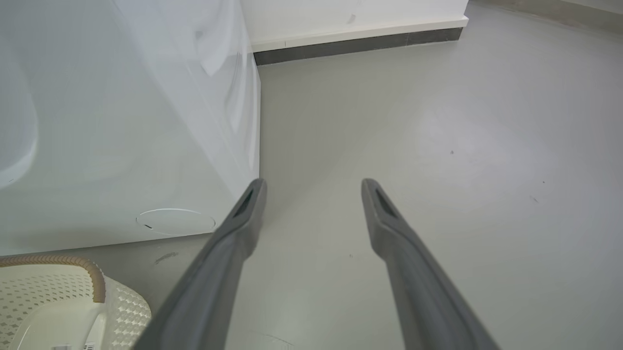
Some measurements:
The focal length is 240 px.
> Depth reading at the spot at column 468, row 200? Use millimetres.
472
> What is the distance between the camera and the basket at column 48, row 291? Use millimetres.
369
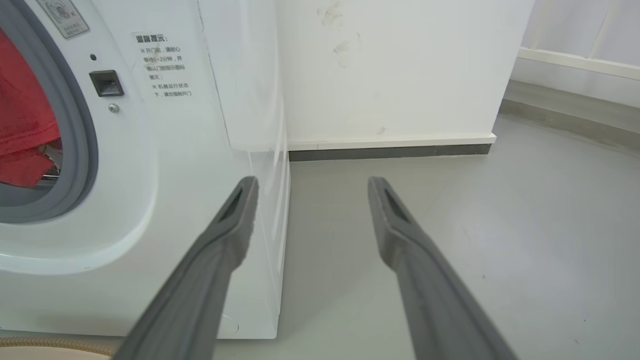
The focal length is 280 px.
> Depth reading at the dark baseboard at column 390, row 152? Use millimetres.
969
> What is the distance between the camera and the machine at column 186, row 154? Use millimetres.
251
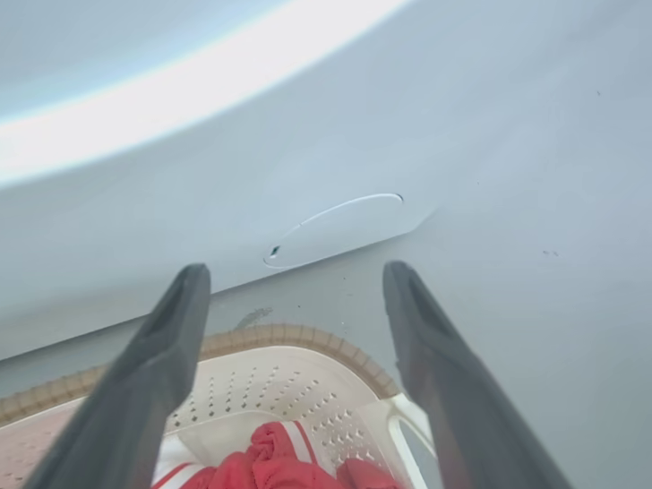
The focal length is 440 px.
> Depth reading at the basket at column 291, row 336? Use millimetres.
233
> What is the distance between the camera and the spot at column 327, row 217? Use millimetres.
291
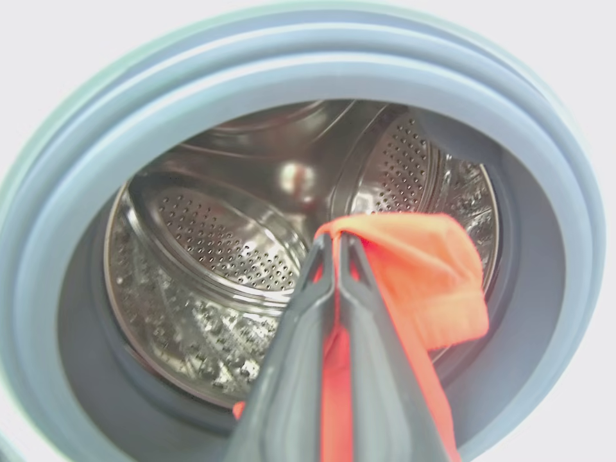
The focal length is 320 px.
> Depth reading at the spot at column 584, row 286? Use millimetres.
181
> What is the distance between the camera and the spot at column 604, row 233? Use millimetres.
157
